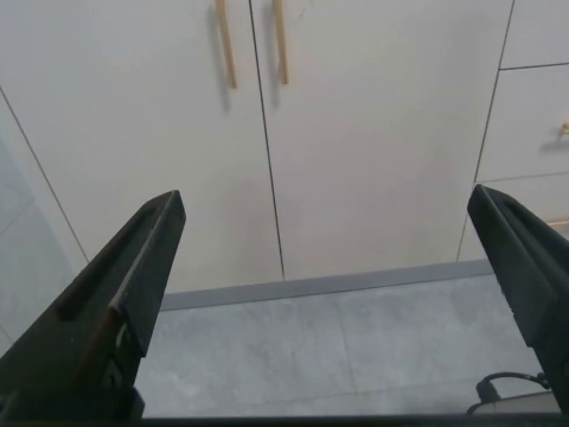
Prompt: Now determine: pixel (140, 141) or pixel (422, 273), which is farther from the camera?
Response: pixel (422, 273)

Prompt: What's nearer the camera in this picture, pixel (259, 55) or pixel (506, 318)?
Response: pixel (259, 55)

Prompt: Please determine whether pixel (309, 87) is closer to the camera than pixel (160, 396). (yes/no)
Response: yes

Prompt: Not the pixel distance, the real one: how far is pixel (422, 273) from pixel (506, 318), in inches?
Response: 8.8

